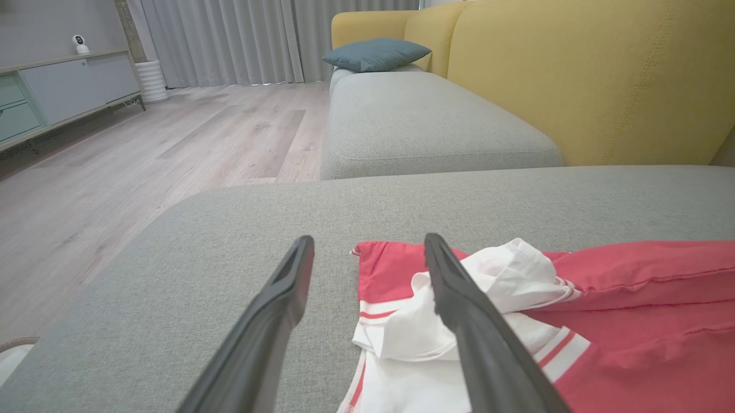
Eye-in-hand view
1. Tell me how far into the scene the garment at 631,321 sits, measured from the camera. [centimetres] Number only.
20.5
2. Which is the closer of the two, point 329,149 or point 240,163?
point 329,149
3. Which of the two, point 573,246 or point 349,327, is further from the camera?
point 573,246
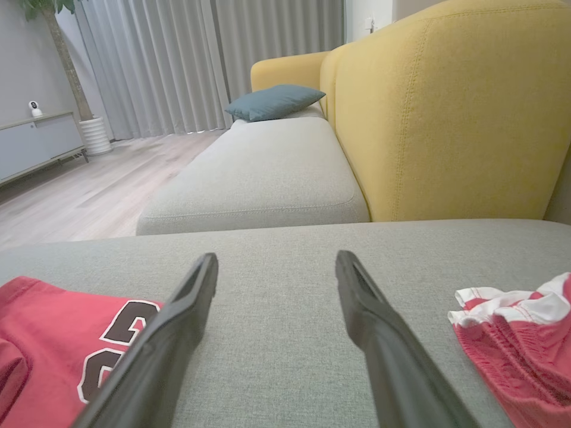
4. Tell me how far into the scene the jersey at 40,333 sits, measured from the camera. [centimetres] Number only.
23.0
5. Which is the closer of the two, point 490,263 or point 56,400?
point 56,400
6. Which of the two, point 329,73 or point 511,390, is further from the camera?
point 329,73
